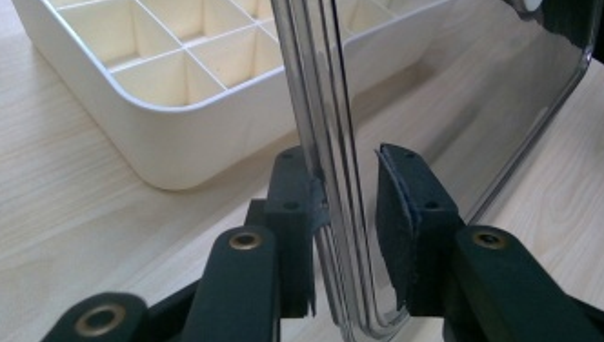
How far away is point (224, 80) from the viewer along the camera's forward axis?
278mm

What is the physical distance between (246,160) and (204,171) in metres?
0.036

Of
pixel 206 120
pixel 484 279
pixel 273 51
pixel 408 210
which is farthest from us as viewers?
pixel 273 51

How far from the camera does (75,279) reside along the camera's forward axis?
0.636 feet

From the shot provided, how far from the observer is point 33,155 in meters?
0.226

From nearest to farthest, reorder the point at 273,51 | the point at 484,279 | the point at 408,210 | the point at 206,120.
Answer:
the point at 484,279 < the point at 408,210 < the point at 206,120 < the point at 273,51

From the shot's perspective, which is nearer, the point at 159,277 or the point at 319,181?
the point at 319,181

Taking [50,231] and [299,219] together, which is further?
[50,231]

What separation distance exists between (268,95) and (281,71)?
0.055ft

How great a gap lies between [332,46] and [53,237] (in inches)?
7.55

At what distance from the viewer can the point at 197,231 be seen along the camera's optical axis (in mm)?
222

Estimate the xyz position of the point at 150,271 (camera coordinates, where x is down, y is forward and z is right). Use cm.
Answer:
(5.1, 20.4, -7.7)

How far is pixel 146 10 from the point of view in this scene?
248mm

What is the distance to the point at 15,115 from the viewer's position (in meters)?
0.238

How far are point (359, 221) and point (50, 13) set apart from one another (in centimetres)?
19.7

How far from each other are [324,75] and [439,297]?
0.051 meters

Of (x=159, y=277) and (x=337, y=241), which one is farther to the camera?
(x=159, y=277)

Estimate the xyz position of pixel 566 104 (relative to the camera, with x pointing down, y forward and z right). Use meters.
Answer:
(-0.067, 0.388, 0.266)

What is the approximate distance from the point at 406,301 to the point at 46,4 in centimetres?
21.7

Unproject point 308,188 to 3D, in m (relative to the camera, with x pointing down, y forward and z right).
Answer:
(0.004, 0.085, 0.001)

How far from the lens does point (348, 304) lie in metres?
0.102

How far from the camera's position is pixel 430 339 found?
0.711 feet

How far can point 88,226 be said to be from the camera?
210mm
